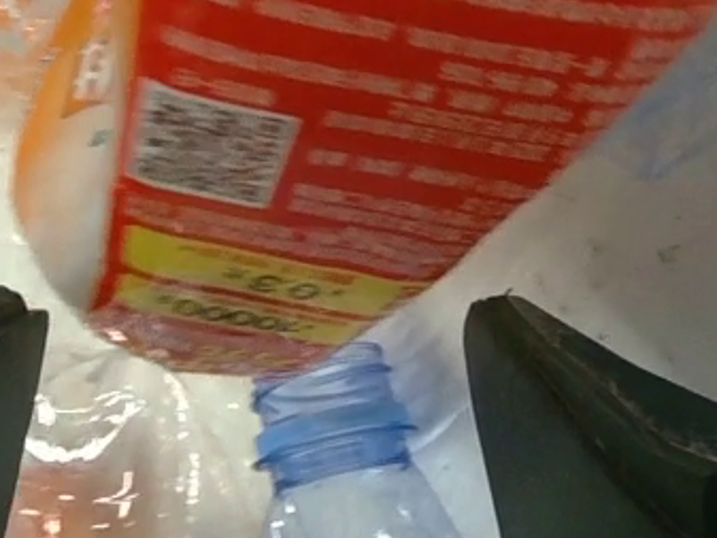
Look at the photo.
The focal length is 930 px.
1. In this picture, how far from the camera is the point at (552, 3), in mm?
Approx. 71 mm
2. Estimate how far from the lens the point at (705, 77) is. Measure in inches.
Approx. 5.7 in
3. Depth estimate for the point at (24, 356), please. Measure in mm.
Approx. 138 mm
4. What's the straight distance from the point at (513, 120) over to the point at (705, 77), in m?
Approx. 0.078 m
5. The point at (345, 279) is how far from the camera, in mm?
Approx. 102 mm
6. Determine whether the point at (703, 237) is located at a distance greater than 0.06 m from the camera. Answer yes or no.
Yes
